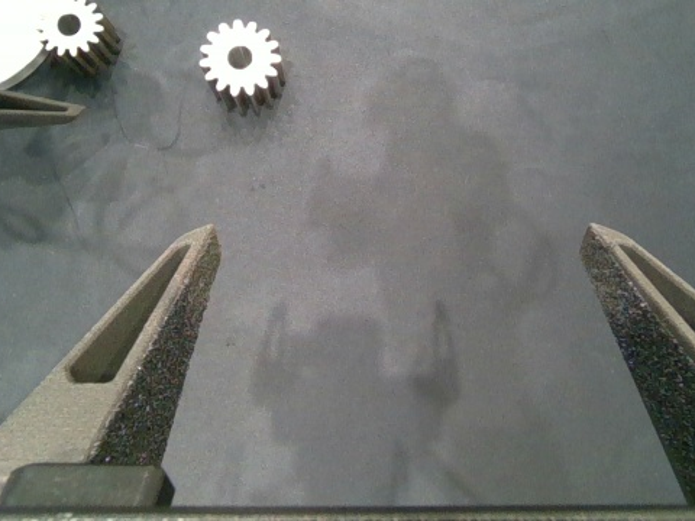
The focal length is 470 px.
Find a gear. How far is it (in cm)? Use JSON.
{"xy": [242, 60], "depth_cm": 30.0}
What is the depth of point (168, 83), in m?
0.32
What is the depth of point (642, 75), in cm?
33.2
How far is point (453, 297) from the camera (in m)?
0.31
